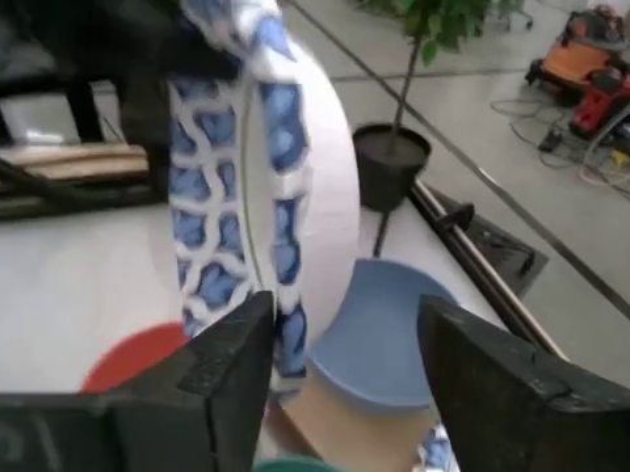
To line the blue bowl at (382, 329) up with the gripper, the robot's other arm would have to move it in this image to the left.
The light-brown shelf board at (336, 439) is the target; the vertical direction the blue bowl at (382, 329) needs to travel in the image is down.
